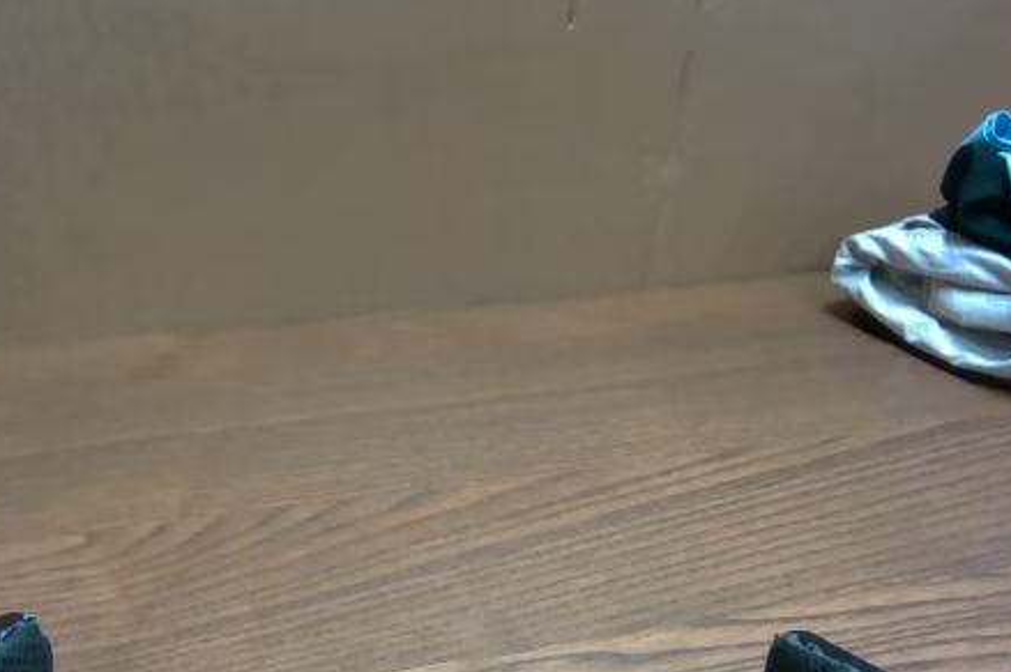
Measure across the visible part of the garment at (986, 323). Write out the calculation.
Actual size ≈ 7.5 cm
Endpoints: (969, 369), (1010, 261)
Size in pixels = √((1010 - 969)² + (369 - 261)²) = 116 px
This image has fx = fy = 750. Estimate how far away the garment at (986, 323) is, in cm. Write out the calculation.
Distance = focal length · actual size / size in pixels = 750 · 7.5 / 116 = 48.5 cm
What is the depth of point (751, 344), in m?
0.570
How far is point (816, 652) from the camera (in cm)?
8.5
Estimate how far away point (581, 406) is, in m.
0.494
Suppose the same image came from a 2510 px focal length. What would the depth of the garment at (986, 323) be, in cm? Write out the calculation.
Distance = focal length · actual size / size in pixels = 2510 · 7.5 / 116 = 162.3 cm
